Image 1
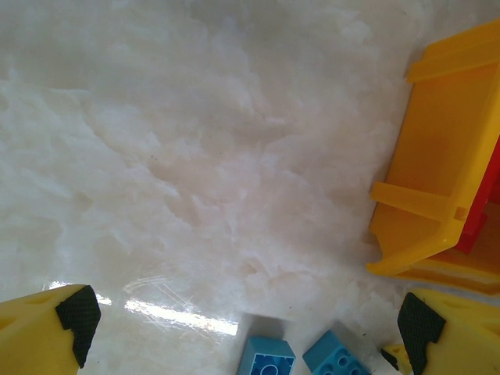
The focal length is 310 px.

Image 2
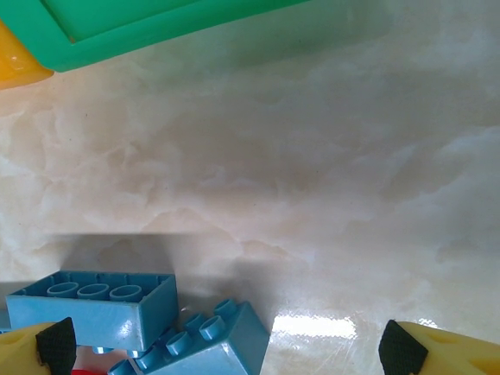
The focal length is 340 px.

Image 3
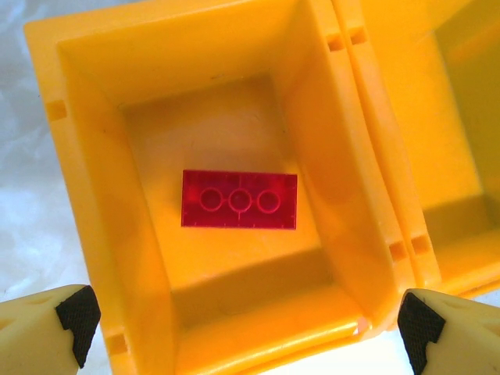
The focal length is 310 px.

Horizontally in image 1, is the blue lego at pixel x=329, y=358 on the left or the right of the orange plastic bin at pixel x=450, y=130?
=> left
